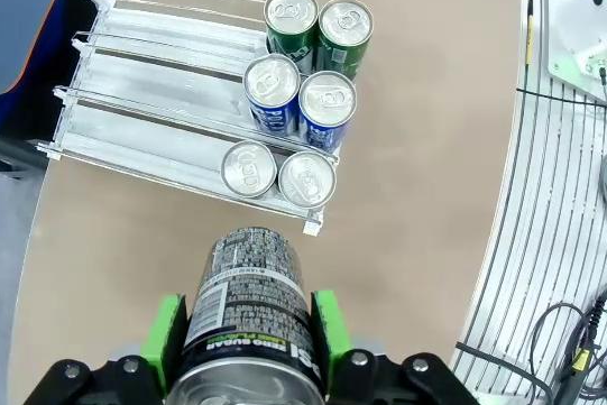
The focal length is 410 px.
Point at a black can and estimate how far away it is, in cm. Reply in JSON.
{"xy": [249, 331], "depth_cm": 11.3}
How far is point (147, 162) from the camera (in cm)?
50.3
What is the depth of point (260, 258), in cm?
16.0
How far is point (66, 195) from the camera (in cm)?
51.9
